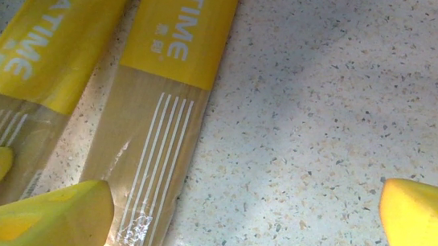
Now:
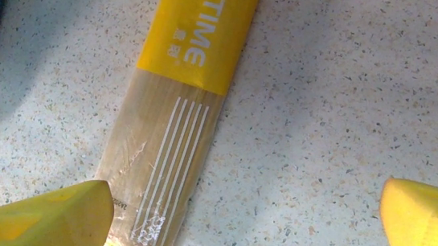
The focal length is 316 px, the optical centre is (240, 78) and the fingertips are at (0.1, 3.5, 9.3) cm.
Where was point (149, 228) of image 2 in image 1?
[136, 229]
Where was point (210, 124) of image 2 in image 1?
[196, 119]
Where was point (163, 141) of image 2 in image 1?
[147, 139]
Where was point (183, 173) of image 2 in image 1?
[169, 171]
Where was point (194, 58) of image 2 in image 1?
[176, 52]
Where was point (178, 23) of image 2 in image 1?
[160, 18]
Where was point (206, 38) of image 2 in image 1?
[189, 31]
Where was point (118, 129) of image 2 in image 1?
[103, 128]
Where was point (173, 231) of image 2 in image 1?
[161, 230]
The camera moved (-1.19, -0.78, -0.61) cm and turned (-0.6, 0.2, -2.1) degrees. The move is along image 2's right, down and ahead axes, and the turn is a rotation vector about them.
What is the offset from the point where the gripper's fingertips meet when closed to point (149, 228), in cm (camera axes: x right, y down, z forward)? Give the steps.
Match in image 1: (136, 229)
Lens distortion: small
With the camera's turn undone = (136, 229) rotated by (0.6, -0.2, 2.1) degrees = (130, 221)
Parallax in x = 130 - 149 = -19 px
Pixels from centre = 130 - 240 = -110 px
Depth = (focal length * move right - pixels from centre * move ahead) / parallax = (316 * (-1.19) - (-110) * (-0.61)) / (-19) = (-376.04 - 67.1) / (-19) = -443.14 / (-19) = 23.3 cm
Right of the camera: about -6.8 cm
Down from the camera: about 11.2 cm
Offset = (right, down, depth) - fingertips = (-6.8, 11.2, 23.3) - (0.1, 3.5, 9.3) = (-6.9, 7.7, 14.0) cm
Would the fingertips close on that exact spot? no
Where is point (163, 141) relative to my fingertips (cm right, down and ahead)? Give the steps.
Match in image 1: (147, 139)
Lens distortion: small
With the camera's turn undone = (147, 139) rotated by (0.6, -0.2, 2.1) degrees = (144, 132)
Parallax in x = 144 - 163 = -19 px
Pixels from centre = 144 - 240 = -96 px
Depth = (focal length * move right - pixels from centre * move ahead) / parallax = (316 * (-1.19) - (-96) * (-0.61)) / (-19) = (-376.04 - 58.56) / (-19) = -434.6 / (-19) = 22.9 cm
Right of the camera = (x - centre x) * depth / focal length = (163 - 240) * 22.9 / 316 = -5.6 cm
Down from the camera = (y - centre y) * depth / focal length = (141 - 78) * 22.9 / 316 = 4.6 cm
Offset = (right, down, depth) - fingertips = (-5.6, 4.6, 22.9) - (0.1, 3.5, 9.3) = (-5.7, 1.1, 13.6) cm
Would the fingertips close on that exact spot? no
